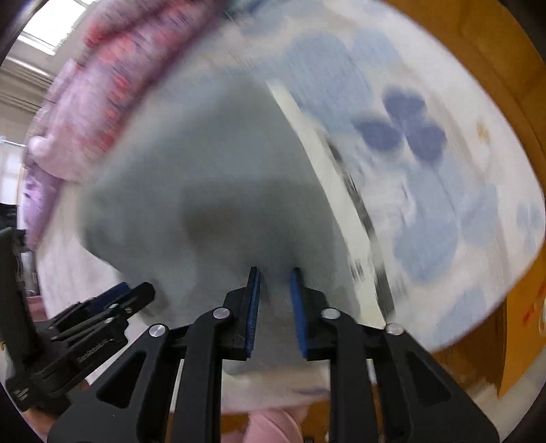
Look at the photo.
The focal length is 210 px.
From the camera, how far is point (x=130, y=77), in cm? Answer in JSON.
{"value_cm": 35.7}
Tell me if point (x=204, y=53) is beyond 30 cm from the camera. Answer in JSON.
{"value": true}
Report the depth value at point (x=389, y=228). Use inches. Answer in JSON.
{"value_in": 9.3}
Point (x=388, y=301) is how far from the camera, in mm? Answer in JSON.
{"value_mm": 229}
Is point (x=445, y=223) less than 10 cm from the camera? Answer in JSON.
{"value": false}
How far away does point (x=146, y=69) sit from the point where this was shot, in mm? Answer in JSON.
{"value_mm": 379}
